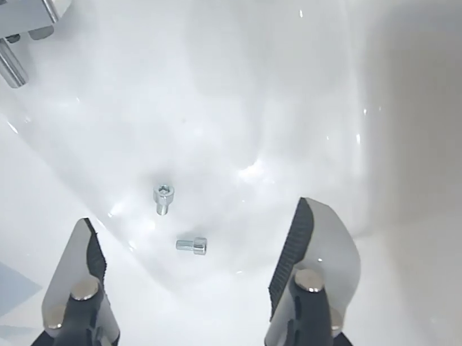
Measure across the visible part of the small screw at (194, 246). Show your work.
Physical size ≈ 2.4 cm
Edges: (176, 246), (206, 246)
Size in pixels = 206 - 176 = 30 px
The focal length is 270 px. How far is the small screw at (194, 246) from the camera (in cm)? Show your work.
Depth = focal length × physical size / size in pixels = 270 × 2.4 / 30 = 21.6 cm
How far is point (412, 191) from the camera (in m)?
0.178
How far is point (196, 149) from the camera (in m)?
0.162
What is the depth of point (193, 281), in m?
0.242
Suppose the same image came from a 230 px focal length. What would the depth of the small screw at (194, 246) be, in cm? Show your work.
Depth = focal length × physical size / size in pixels = 230 × 2.4 / 30 = 18.4 cm
